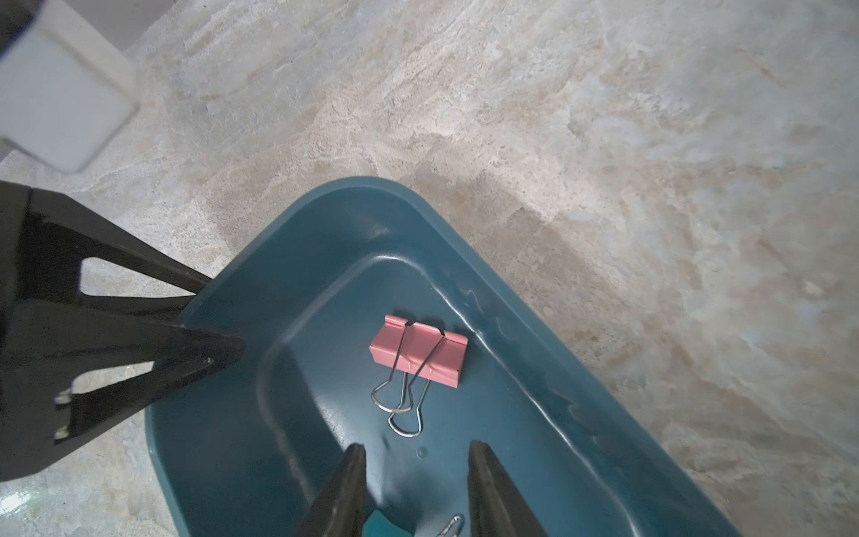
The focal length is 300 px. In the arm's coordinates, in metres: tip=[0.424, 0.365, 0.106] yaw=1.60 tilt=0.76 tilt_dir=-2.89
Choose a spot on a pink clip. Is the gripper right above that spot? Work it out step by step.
Pink clip: pixel (443, 370)
Where the gripper would land: (446, 422)
Gap right in the image ≈ 0.001 m
Gap up in the image ≈ 0.026 m
Image right, in the arm's axes = (cos(yaw), sin(yaw)) = (cos(1.60), sin(1.60)) = (-0.029, 1.000)
Image up, in the arm's axes = (-sin(yaw), cos(yaw)) = (-1.000, -0.029)
Move = gap right × image right + gap up × image up = 0.001 × (-0.029, 1.000) + 0.026 × (-1.000, -0.029) = (-0.026, 0.000) m
Goal = tip + move = (0.424, 0.365) + (-0.026, 0.000) = (0.398, 0.365) m
Distance to move = √((-0.026)² + 0.000²) = 0.026 m
Lined up (within 0.02 m)? 0.026 ≥ 0.02, so no
